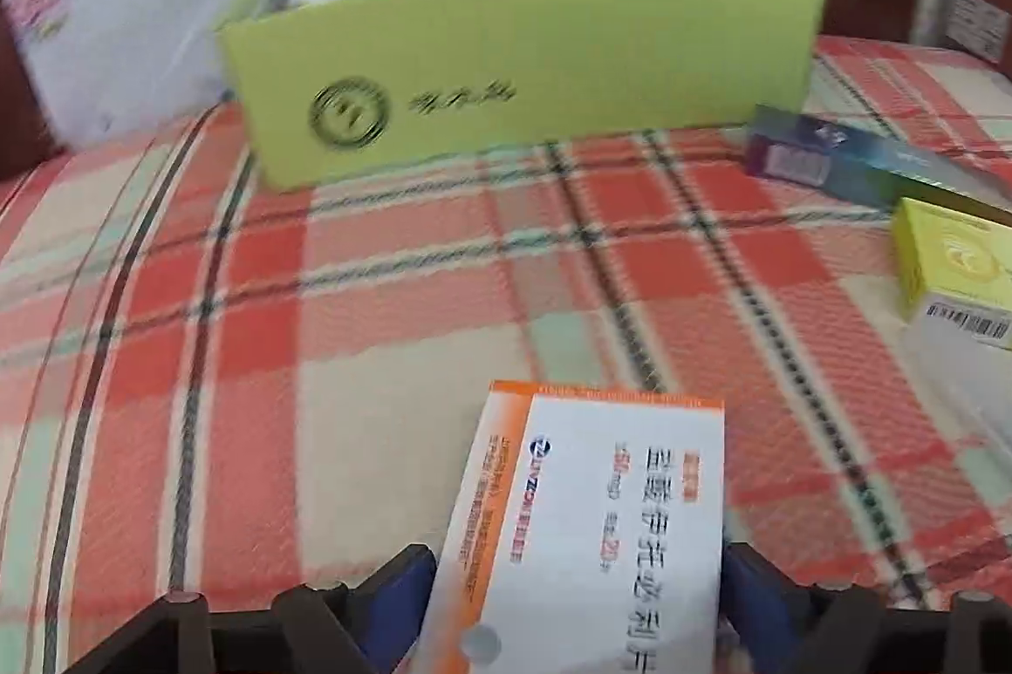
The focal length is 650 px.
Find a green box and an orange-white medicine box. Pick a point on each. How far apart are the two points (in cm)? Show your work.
Green box: at (700, 25), depth ≈ 26.2 cm
Orange-white medicine box: at (574, 592), depth ≈ 13.5 cm
Gap in the image plane ≈ 22.2 cm
Depth gap = 26.2 - 13.5 = 12.7 cm
Distance = sqrt(gap in the image plane^2 + depth gap^2) = sqrt(22.2^2 + 12.7^2) = 25.6 cm
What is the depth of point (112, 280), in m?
0.237
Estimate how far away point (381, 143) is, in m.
0.270
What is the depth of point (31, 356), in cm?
21.0
